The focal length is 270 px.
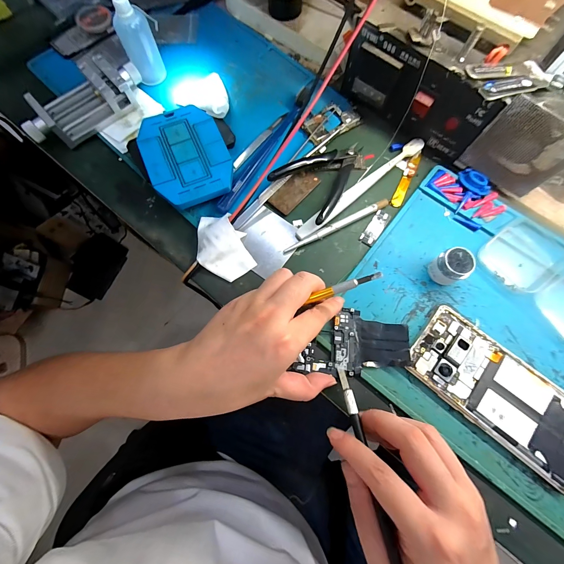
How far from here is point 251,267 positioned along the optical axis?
0.283 meters

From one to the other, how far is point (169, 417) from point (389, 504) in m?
0.160

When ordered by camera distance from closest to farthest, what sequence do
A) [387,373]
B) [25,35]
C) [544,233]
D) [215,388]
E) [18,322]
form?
[215,388] < [387,373] < [544,233] < [25,35] < [18,322]

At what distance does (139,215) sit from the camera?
0.972 ft

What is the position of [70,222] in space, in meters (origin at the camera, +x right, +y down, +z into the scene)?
(-0.734, -0.208, 0.943)

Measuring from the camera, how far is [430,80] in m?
0.263

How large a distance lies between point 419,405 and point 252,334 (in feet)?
0.552

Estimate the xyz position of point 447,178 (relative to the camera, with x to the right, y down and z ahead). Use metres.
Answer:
(0.186, -0.116, 0.306)

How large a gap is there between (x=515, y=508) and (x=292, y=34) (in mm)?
556

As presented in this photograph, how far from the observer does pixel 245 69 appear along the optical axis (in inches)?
13.82

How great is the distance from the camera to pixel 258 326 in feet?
0.674

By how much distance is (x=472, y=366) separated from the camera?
24.9 centimetres

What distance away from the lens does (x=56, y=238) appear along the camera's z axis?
0.940 metres

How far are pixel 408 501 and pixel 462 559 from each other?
0.036 metres

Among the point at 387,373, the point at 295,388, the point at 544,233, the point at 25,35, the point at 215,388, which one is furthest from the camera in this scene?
the point at 25,35

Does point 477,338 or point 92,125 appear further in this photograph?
point 92,125

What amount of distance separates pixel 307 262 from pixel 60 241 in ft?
3.461

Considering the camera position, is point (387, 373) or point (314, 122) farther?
point (314, 122)

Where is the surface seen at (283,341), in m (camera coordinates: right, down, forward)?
(0.001, 0.043, 0.198)

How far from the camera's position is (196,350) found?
0.208 m

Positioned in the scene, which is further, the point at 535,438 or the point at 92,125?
the point at 92,125

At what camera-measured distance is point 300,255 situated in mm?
288

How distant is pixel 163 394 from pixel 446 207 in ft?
1.083
